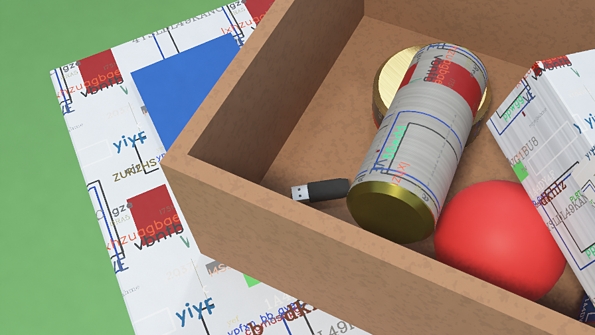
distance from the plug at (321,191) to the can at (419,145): 110 mm
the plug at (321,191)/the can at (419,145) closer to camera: the can
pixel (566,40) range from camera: 495 mm
